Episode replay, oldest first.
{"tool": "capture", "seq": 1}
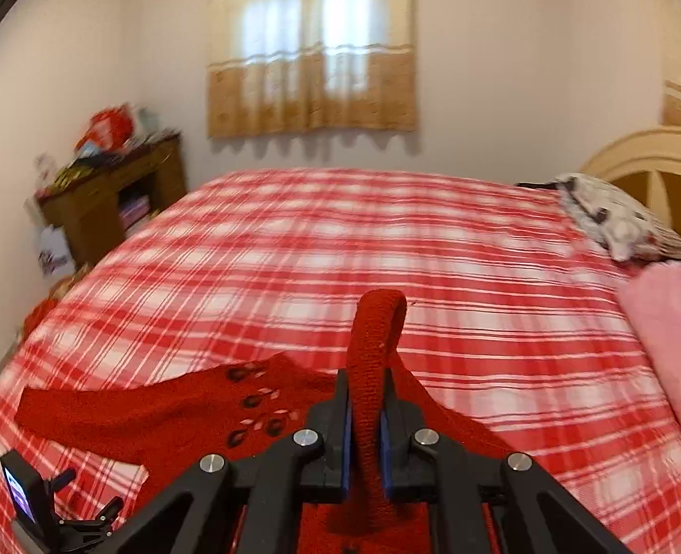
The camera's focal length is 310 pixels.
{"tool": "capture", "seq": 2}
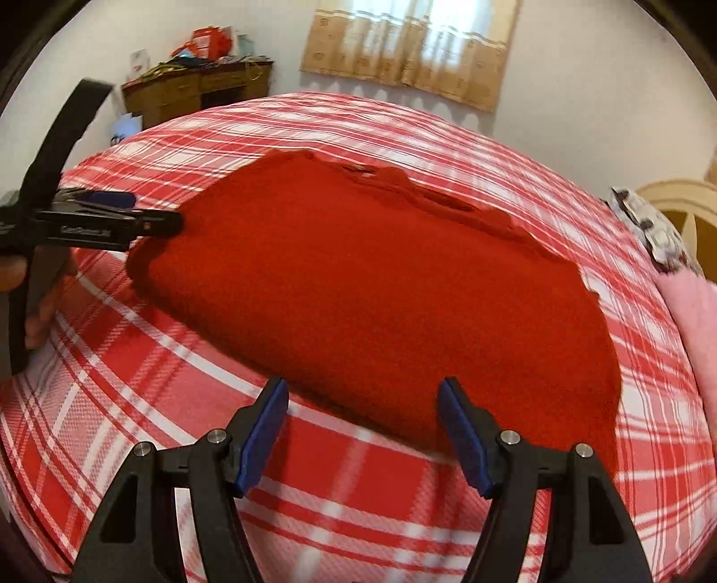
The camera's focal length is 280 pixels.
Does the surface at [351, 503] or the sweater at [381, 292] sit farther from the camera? the sweater at [381, 292]
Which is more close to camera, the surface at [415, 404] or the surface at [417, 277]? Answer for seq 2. the surface at [415, 404]
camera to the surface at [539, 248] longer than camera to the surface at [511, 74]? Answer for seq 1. nope
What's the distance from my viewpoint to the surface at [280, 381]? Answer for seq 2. 10.4 cm
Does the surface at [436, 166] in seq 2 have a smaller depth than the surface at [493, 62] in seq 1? yep
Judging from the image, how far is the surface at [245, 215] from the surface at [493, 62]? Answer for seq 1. 180.6 cm
